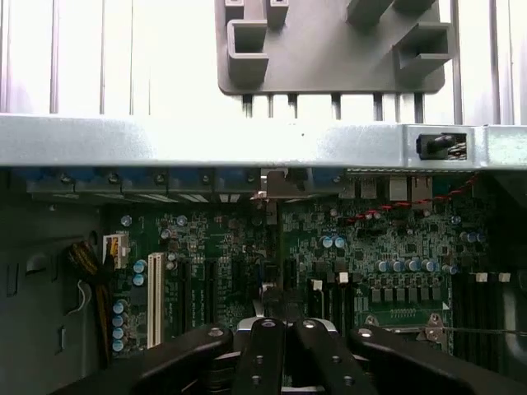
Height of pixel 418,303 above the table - 1in
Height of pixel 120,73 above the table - 0in
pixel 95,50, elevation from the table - 0in
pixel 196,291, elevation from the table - 1in
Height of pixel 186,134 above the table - 7in
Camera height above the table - 11in
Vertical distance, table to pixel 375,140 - 7in
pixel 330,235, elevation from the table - 1in
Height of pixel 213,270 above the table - 1in
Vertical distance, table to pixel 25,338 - 4in
